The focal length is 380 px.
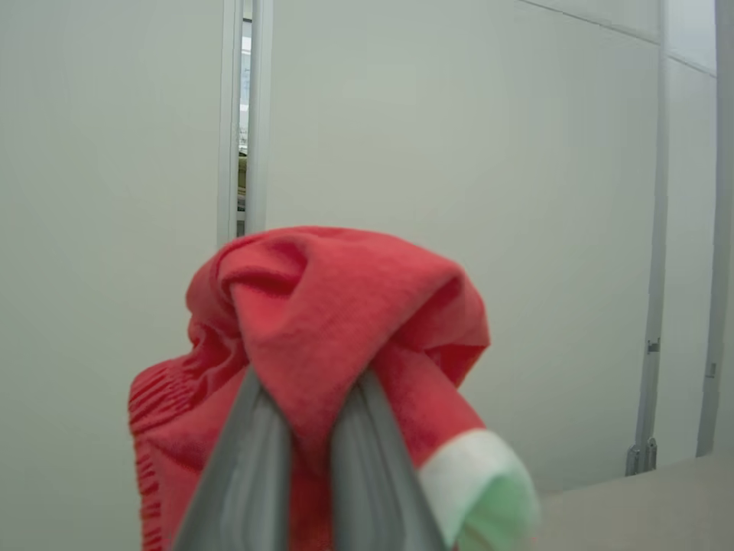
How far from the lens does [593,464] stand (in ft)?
3.416

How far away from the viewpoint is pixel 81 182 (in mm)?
487

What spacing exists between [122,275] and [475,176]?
2.205 feet

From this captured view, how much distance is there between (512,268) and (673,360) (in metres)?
0.571

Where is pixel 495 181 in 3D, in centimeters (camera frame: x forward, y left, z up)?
(80.9, -26.1, 19.3)

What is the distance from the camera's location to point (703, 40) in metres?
0.984

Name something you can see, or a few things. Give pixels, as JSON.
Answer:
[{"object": "white cuff", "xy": [479, 475]}, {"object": "held garment", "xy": [333, 306]}]

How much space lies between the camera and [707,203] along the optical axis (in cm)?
103.2

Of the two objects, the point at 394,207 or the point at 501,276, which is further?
the point at 501,276

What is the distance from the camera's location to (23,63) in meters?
0.441

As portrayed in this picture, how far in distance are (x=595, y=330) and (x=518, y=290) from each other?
0.273m

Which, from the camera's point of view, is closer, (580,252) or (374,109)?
(374,109)

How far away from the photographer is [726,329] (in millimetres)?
969

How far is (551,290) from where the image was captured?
90.3 cm

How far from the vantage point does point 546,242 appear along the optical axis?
2.902 feet

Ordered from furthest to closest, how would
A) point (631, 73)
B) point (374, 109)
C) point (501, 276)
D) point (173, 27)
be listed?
point (631, 73), point (501, 276), point (374, 109), point (173, 27)

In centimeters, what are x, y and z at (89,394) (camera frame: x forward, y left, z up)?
(51.3, 42.0, -18.2)

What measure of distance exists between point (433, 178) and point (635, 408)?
87.3 centimetres
